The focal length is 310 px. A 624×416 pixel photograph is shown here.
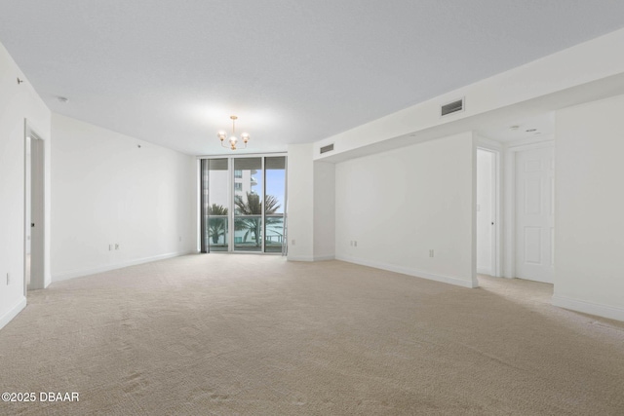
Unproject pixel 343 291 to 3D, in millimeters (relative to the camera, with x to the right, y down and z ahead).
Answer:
(446, 1179, 4414)

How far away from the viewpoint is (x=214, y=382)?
80.4 inches

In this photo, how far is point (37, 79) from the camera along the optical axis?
373 centimetres

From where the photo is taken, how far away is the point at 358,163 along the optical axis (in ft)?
22.8

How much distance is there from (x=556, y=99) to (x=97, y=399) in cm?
475

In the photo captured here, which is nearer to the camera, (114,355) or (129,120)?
(114,355)

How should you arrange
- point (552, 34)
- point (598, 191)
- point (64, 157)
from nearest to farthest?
point (552, 34) → point (598, 191) → point (64, 157)

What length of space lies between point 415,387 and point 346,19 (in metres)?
2.78

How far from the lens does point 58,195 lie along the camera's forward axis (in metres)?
5.11

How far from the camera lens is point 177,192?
8188 mm

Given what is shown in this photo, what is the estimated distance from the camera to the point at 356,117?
17.4 feet

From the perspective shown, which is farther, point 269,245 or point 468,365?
point 269,245

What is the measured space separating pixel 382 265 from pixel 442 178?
2.07 meters

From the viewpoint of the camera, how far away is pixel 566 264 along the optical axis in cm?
362

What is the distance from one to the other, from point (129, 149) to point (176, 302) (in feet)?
13.7

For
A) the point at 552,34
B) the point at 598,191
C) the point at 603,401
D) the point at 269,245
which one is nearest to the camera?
the point at 603,401

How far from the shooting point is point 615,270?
10.7 feet

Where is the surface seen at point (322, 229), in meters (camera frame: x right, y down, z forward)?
(0.24, 0.51, 7.46)

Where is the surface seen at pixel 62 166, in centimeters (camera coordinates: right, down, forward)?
(-412, -69, 520)

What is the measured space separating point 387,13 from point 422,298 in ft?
10.7

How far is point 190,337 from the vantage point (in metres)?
2.77

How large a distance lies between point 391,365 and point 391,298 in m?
1.88

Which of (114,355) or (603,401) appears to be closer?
(603,401)
